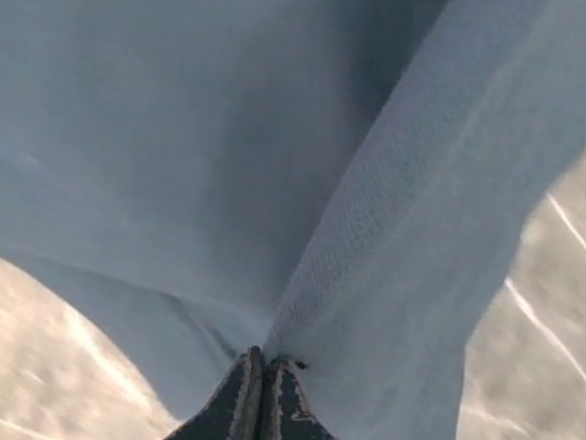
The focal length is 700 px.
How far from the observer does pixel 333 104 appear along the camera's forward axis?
22.6 cm

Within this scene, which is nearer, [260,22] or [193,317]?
[260,22]

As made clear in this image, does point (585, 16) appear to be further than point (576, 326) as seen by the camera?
No

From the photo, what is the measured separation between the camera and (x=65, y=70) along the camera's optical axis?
0.230 m

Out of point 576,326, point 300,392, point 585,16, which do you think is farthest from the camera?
point 576,326

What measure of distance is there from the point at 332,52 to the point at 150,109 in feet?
0.201

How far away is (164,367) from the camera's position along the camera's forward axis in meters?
0.255

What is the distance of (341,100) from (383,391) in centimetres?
9.9

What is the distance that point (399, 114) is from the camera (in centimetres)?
17.7

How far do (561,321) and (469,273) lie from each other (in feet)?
0.162

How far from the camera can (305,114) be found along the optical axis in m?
0.227

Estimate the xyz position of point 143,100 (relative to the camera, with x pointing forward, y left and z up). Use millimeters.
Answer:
(231, 48, 38)

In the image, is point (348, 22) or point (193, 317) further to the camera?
point (193, 317)

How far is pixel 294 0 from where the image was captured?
22.0 cm

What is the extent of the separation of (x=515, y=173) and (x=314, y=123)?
6.8 centimetres

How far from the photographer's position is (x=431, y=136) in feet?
0.570

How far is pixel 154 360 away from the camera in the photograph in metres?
0.256

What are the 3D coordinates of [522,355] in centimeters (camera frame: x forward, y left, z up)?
(26.2, -8.8, -5.2)

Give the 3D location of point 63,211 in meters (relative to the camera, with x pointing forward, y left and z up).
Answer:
(0.241, 0.079, 0.003)

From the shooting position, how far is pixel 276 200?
0.234m

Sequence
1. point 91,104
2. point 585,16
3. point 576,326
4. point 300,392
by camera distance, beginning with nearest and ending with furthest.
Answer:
1. point 300,392
2. point 585,16
3. point 91,104
4. point 576,326

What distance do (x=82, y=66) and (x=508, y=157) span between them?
0.140 metres

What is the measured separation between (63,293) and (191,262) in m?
0.051
